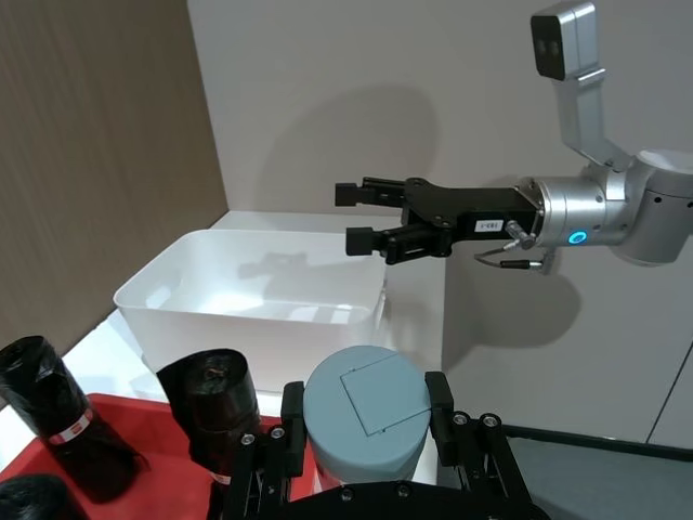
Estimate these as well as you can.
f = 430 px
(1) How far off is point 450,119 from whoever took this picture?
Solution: 78.0 cm.
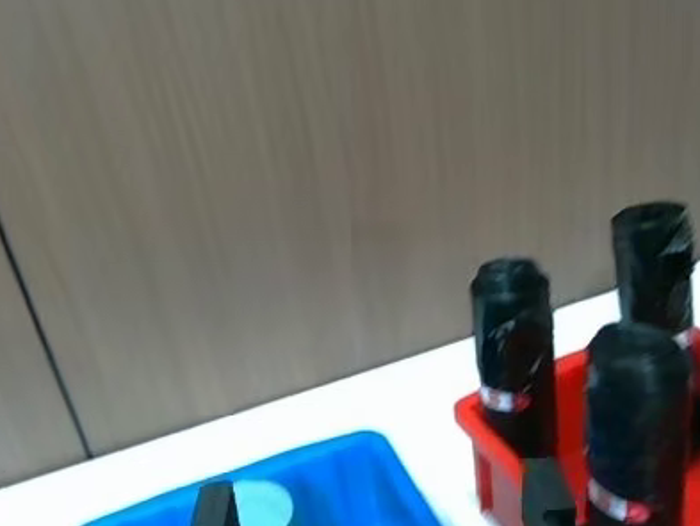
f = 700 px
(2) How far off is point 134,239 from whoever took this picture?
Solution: 47.9 cm.
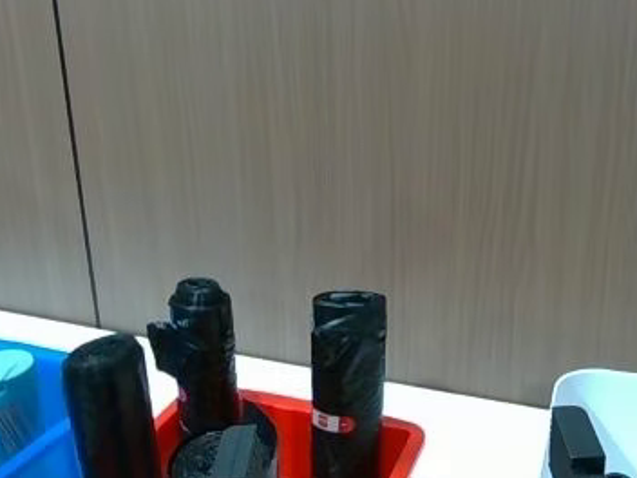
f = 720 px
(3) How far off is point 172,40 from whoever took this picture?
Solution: 63.4 cm.
